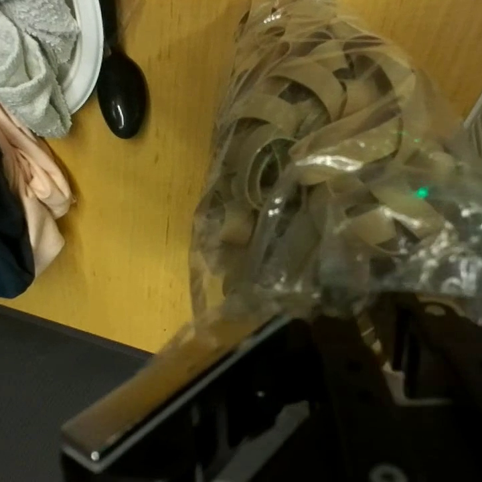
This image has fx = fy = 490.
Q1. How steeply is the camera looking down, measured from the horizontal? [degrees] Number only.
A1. 49

